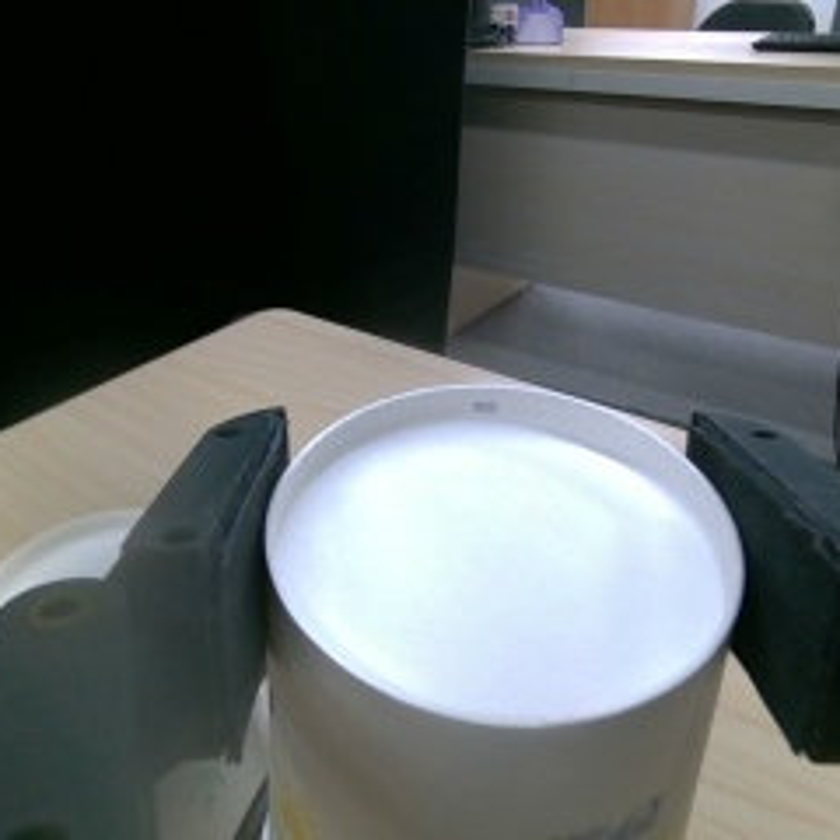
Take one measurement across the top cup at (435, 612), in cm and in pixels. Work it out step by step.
True size ≈ 4.7 cm
Endpoints: (271, 612), (736, 612)
Size in the image = 736 - 271 = 465 px
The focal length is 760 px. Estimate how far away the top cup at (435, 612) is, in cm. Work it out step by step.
Distance = focal length × true size / size in the image = 760 × 4.7 / 465 = 7.7 cm
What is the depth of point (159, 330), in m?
1.092
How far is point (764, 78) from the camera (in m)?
1.281
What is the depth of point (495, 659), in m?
0.072
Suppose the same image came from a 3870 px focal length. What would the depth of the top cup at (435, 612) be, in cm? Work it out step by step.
Distance = focal length × true size / size in the image = 3870 × 4.7 / 465 = 39.1 cm
